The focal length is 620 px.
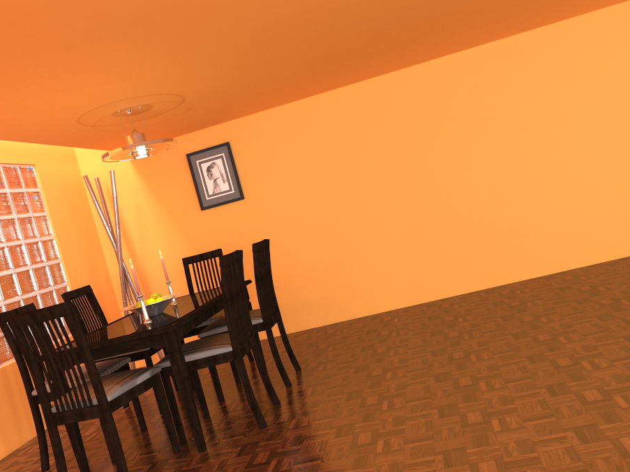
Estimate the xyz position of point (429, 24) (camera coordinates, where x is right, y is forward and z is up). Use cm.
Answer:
(63, 342, 116)

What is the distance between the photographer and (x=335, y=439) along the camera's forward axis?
243 centimetres

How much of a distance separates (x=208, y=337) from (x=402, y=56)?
2265mm

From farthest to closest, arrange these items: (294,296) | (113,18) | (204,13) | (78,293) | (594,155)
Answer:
(294,296)
(594,155)
(78,293)
(204,13)
(113,18)

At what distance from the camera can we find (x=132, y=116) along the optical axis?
373 cm

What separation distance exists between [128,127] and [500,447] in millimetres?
3042

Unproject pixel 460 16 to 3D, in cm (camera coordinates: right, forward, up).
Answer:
(80, 343, 121)

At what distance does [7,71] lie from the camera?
93.5 inches

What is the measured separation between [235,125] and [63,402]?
2.79 meters

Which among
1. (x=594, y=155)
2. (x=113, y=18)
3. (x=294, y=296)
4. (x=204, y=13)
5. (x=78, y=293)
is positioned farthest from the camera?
(x=294, y=296)

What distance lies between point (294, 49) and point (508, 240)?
7.35 feet

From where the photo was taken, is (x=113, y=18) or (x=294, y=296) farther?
(x=294, y=296)

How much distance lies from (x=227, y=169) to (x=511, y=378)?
2.88 m

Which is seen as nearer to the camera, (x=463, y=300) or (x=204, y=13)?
(x=204, y=13)

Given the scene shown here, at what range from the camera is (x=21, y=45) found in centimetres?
216

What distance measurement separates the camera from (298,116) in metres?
4.68

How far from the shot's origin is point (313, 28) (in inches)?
115

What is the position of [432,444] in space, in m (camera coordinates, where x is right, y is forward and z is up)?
(0.41, 2.16, -0.73)

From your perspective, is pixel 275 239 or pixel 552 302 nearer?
pixel 552 302

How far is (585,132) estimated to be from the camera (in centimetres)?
437

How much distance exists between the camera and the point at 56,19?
79.7 inches

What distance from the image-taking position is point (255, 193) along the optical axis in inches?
188

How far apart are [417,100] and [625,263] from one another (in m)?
1.82
